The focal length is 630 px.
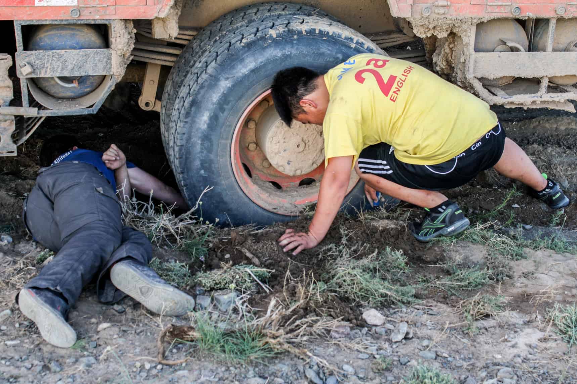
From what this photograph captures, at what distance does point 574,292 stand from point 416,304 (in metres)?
0.79

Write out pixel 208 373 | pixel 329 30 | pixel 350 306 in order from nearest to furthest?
pixel 208 373, pixel 350 306, pixel 329 30

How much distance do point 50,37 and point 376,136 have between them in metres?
1.70

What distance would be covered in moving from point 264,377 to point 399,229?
153cm

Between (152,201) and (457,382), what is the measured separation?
2.45 meters

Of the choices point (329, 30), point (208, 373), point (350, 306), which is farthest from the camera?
point (329, 30)

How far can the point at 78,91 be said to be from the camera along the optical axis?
10.4 feet

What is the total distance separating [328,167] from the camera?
3.03m

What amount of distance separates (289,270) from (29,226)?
137cm

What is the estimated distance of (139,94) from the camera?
5625 millimetres

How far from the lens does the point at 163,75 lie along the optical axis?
4.04 metres

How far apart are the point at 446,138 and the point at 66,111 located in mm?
1956

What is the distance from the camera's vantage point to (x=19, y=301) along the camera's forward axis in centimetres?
251

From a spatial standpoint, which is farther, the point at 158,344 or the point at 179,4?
the point at 179,4

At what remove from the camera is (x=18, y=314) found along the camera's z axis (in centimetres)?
263

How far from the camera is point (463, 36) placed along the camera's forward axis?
340 centimetres

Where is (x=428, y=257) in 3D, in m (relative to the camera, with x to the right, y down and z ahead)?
(0.76, 0.36, 3.40)

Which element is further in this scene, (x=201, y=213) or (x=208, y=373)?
(x=201, y=213)

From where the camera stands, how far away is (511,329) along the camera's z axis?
2650 millimetres

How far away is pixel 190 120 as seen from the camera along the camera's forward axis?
11.0 ft

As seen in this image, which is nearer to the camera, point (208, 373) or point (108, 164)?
point (208, 373)

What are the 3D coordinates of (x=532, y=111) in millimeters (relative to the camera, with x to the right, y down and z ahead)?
(2122, -698, 5475)

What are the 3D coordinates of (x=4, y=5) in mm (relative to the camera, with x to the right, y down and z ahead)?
(-1296, -851, 2862)
